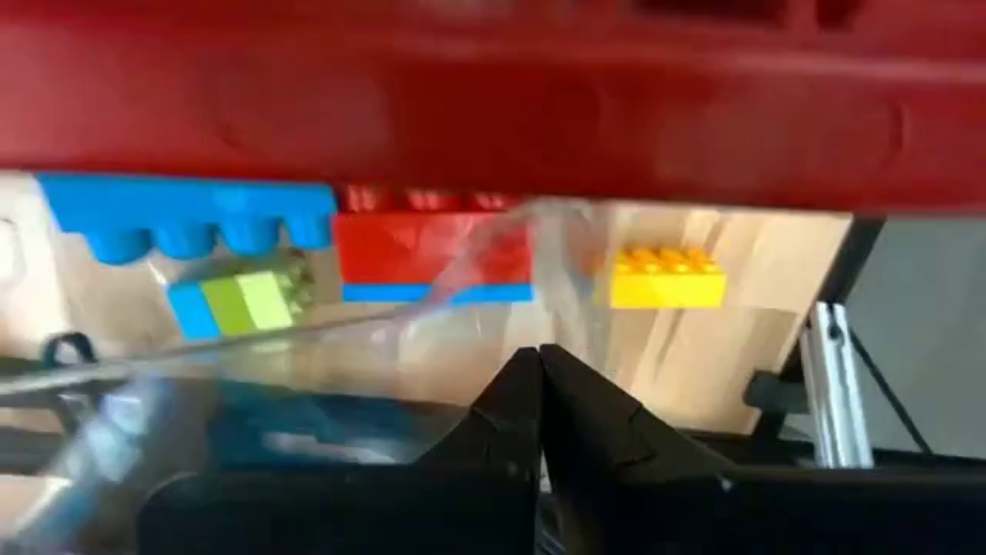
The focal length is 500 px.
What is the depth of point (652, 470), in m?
0.056
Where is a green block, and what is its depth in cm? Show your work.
Pixel: (224, 293)
Opposite edges: (217, 279), (240, 333)
Size in the image = √((240 − 217)² + (333 − 279)²) = 59 px
Actual size ≈ 3.3 cm
Distance = focal length × actual size ÷ size in the image = 500 × 3.3 ÷ 59 = 28.0 cm
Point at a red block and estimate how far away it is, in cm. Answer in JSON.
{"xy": [385, 259], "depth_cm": 23.6}
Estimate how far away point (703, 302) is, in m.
0.286
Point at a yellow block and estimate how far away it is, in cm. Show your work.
Pixel: (669, 278)
Opposite edges: (612, 278), (724, 278)
Size in the image = 724 − 612 = 112 px
Actual size ≈ 6.3 cm
Distance = focal length × actual size ÷ size in the image = 500 × 6.3 ÷ 112 = 28.1 cm
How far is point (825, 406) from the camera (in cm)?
29.7
